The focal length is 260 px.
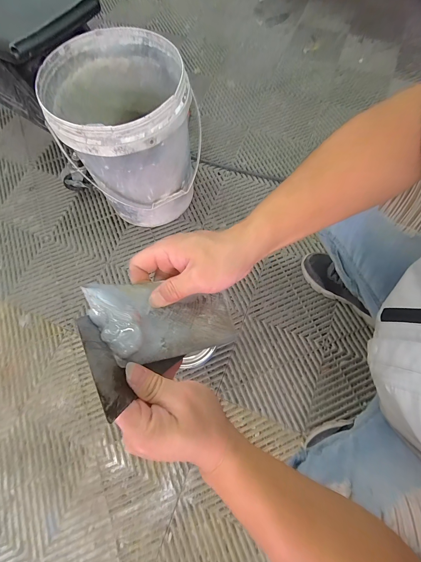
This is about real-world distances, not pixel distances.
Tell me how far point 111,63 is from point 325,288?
0.720 m

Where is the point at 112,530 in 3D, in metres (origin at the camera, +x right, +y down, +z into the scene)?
(-0.193, 0.493, 0.499)

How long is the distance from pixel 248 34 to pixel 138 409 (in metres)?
1.357

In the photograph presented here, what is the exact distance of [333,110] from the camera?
2.907 ft

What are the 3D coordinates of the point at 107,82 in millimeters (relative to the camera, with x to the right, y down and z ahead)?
(-242, -467, 617)

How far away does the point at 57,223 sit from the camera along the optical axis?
2.464 ft

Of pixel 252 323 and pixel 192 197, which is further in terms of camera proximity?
pixel 192 197

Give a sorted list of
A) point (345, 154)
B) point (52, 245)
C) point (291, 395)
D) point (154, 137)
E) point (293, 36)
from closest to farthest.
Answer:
point (345, 154) < point (154, 137) < point (291, 395) < point (52, 245) < point (293, 36)

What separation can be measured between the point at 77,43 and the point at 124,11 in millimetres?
962

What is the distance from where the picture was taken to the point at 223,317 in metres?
0.255

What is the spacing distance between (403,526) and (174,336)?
0.285m

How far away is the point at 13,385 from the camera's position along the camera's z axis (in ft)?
1.948

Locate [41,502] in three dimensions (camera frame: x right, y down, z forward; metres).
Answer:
(-0.341, 0.447, 0.511)

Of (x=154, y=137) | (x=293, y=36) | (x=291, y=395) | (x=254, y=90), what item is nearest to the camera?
(x=154, y=137)

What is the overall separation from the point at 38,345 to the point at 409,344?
0.731 metres

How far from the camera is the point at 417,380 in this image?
0.724ft

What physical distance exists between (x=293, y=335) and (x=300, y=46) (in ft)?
3.655

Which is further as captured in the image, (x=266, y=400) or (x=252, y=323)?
(x=252, y=323)

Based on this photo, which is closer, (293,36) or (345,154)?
(345,154)

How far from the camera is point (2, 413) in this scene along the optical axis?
57.4 cm

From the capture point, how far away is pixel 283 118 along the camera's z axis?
2.889ft

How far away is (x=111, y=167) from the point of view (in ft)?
1.711

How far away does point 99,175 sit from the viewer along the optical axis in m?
0.564
